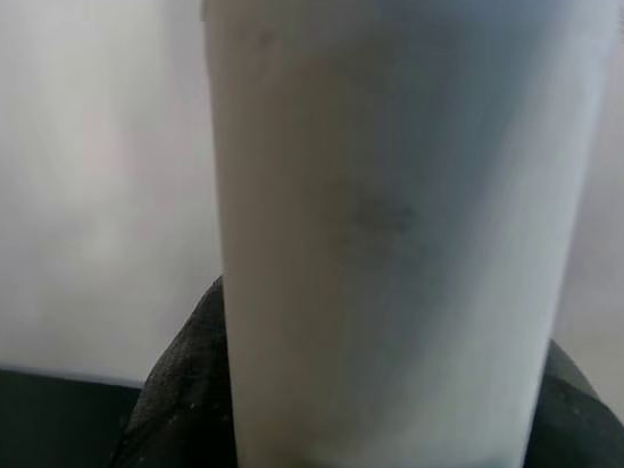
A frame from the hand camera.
| camera range to the spot at pixel (189, 333) | 7.5 cm |
| the spot at pixel (175, 389) distance from lens | 6.3 cm |
| the spot at pixel (426, 83) depth value | 4.7 cm |
| the spot at pixel (612, 428) range from camera | 6.3 cm |
| the spot at pixel (169, 420) camera range | 5.9 cm |
